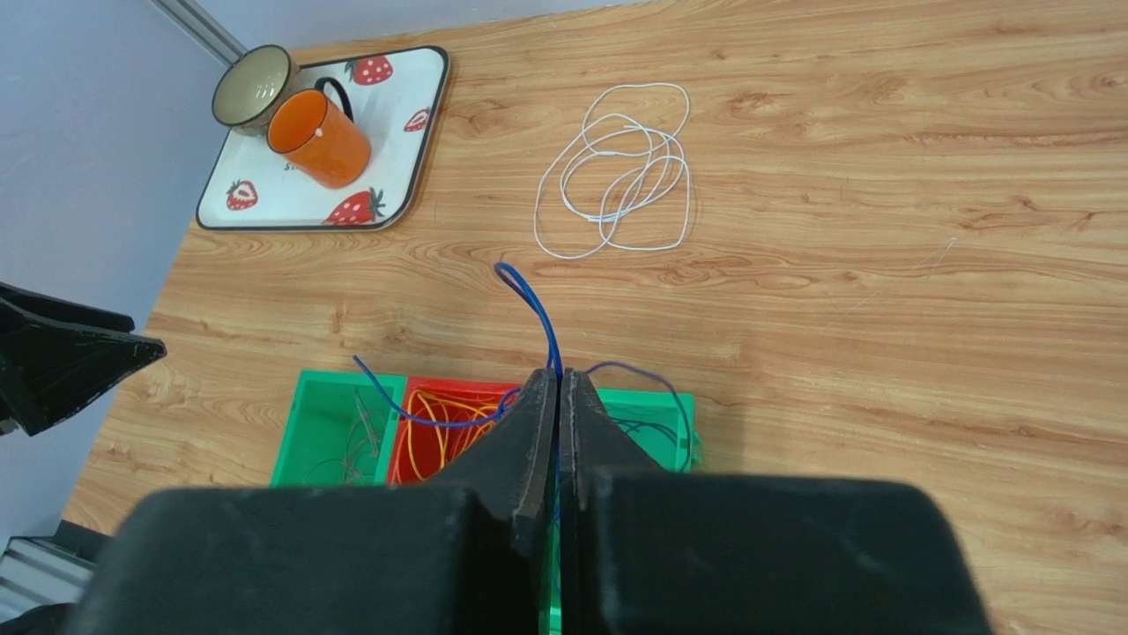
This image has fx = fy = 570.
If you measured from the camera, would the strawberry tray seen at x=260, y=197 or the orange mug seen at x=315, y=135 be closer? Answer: The orange mug is closer.
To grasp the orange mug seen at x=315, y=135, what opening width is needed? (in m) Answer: I'd estimate 0.088 m.
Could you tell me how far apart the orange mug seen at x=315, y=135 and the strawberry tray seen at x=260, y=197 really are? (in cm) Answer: approx 18.7 cm
